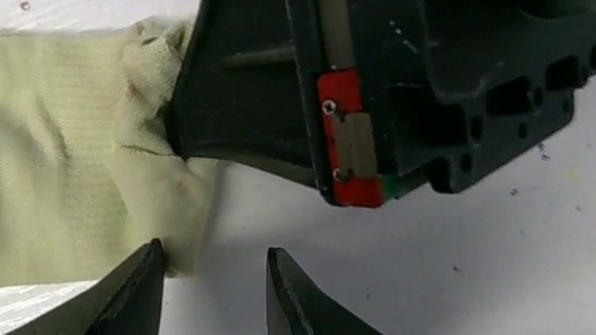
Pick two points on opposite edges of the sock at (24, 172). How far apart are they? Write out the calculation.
Physical size: about 7.7 cm
Edges: (17, 33), (30, 282)
Size in pixels = sqrt((30 - 17)^2 + (282 - 33)^2) = 249 px
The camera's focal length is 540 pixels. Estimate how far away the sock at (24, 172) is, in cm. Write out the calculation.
Depth = focal length * physical size / size in pixels = 540 * 7.7 / 249 = 16.7 cm
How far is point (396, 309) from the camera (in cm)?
17.4
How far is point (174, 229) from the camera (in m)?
0.158
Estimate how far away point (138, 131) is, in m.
0.149
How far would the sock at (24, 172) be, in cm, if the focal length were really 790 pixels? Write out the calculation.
Depth = focal length * physical size / size in pixels = 790 * 7.7 / 249 = 24.4 cm
